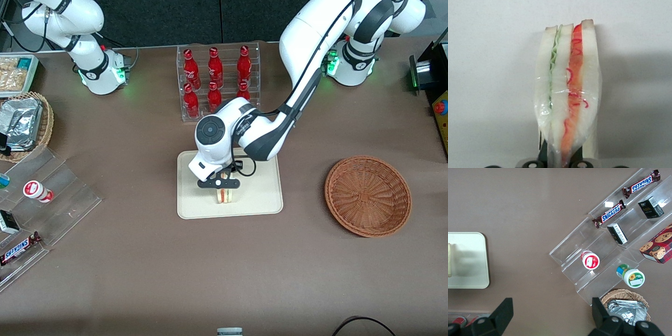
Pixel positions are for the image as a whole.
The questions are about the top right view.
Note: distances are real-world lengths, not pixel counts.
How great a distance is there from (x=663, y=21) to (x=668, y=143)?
0.459 ft

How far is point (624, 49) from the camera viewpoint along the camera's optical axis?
0.741ft

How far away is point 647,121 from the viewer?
0.801 feet

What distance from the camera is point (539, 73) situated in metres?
0.172

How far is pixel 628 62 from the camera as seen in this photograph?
22.9cm

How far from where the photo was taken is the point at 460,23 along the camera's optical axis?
242 mm

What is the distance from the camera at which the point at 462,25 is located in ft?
0.797

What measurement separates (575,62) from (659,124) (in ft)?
0.461

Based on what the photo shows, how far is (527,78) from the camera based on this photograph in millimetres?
250

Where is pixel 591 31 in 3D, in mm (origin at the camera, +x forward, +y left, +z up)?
(188, -28, 46)

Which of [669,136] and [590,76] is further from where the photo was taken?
[669,136]

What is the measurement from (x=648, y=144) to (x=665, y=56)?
0.346 ft

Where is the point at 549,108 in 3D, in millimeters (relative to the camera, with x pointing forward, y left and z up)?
(158, 7, -17)

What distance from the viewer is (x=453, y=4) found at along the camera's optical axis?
0.238 meters

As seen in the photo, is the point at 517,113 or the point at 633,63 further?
the point at 517,113

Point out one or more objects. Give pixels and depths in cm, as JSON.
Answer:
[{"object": "tray", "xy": [669, 52], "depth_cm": 22.0}]

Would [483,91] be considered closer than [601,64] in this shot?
No
